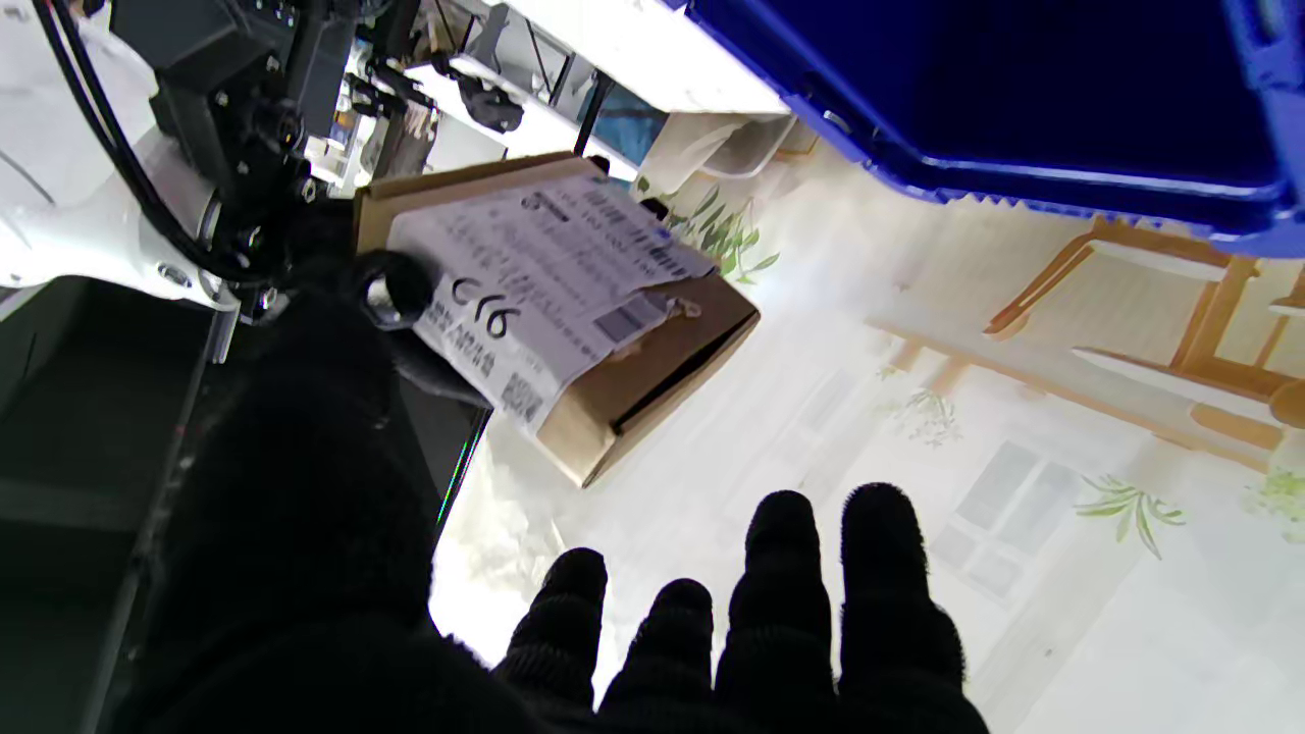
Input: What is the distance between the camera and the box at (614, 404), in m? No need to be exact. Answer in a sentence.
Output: From where the picture was taken, the box at (614, 404) is about 0.16 m away.
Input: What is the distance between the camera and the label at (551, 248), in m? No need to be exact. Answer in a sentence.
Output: From where the picture was taken, the label at (551, 248) is about 0.19 m away.
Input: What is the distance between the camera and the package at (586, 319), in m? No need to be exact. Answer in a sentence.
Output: From where the picture was taken, the package at (586, 319) is about 0.18 m away.
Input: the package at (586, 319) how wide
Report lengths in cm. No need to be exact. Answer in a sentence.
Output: In reality, the package at (586, 319) is 11 cm wide.
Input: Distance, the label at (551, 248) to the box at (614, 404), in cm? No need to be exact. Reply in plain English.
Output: Straight-line distance, the label at (551, 248) to the box at (614, 404): 7 cm.
